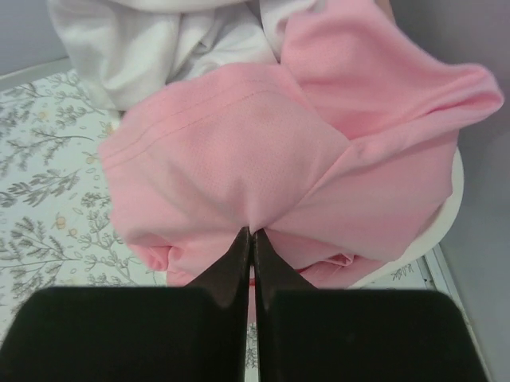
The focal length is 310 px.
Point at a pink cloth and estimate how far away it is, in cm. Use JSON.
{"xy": [323, 149], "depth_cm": 14.5}
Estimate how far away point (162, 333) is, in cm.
3.1
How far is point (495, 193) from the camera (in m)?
0.227
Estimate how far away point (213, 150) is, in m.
0.141
